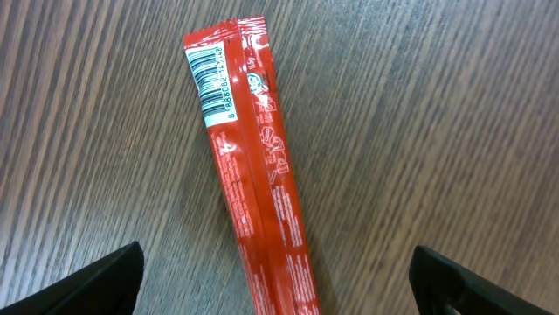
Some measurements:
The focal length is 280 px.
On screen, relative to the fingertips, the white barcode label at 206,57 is higher.
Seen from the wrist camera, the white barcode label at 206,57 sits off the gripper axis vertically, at 6.1 cm up.
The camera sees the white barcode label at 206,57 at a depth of 10.9 cm.
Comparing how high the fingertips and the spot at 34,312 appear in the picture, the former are higher.
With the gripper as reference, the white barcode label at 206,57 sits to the left.
